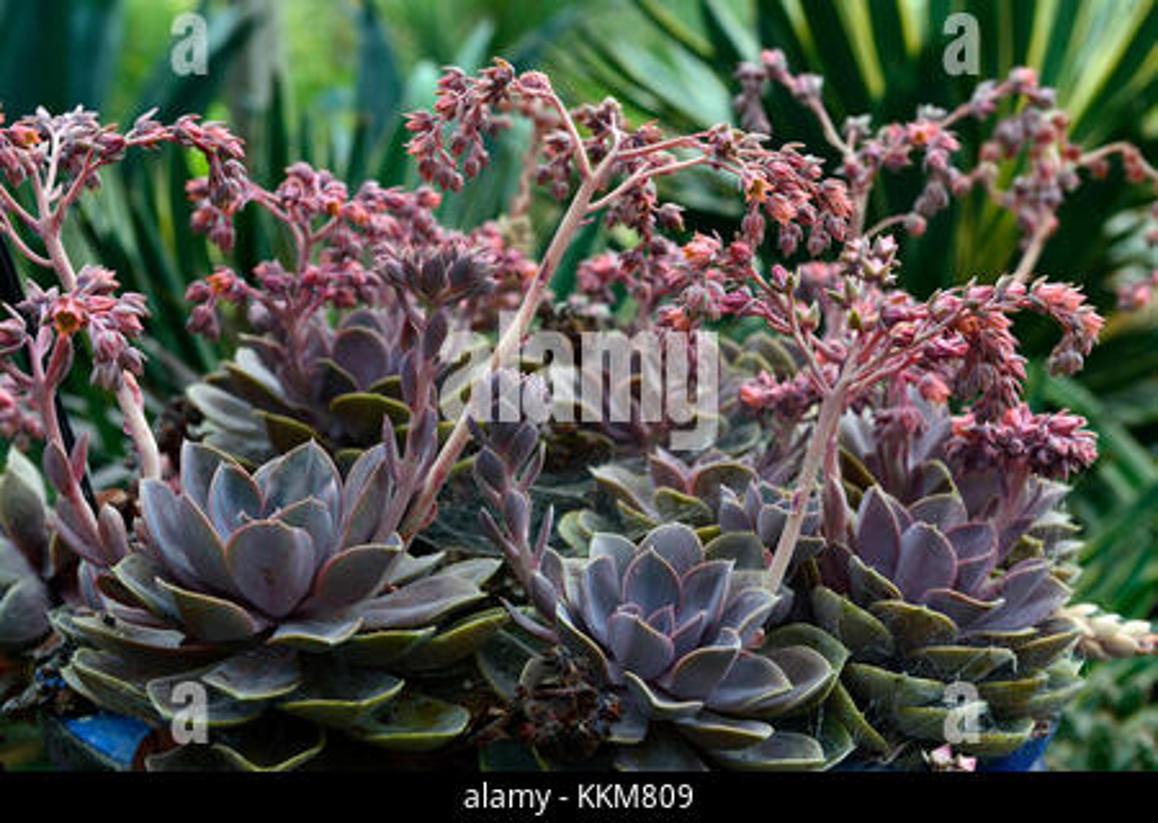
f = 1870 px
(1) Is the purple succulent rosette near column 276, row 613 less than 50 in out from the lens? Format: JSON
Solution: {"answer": true}
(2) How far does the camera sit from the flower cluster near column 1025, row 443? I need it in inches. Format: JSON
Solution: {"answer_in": 25.2}
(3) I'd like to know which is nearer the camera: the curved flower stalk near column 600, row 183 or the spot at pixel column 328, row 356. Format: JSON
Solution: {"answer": "curved flower stalk near column 600, row 183"}
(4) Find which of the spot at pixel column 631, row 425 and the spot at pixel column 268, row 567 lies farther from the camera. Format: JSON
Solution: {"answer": "spot at pixel column 631, row 425"}
